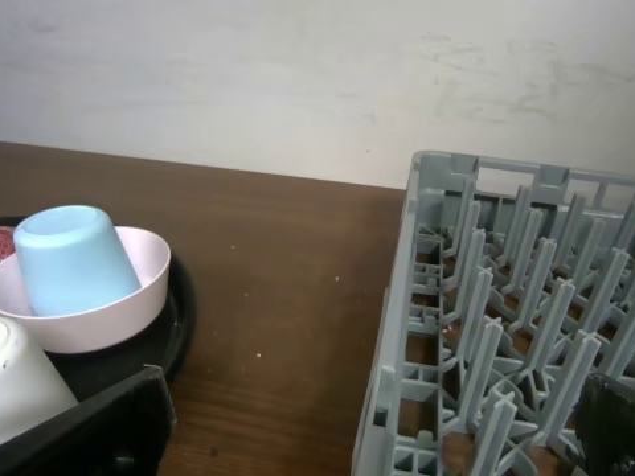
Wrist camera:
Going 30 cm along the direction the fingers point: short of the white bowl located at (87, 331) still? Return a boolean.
False
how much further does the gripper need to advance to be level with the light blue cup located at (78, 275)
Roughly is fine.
17 cm
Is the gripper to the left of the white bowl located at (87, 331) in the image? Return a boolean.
False
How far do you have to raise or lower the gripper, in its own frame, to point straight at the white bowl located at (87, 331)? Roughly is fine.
Down by 10 cm
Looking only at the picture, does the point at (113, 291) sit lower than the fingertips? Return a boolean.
False
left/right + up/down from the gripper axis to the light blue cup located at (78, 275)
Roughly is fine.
Left by 20 cm, then down by 7 cm
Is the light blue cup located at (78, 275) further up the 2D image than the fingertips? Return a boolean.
True
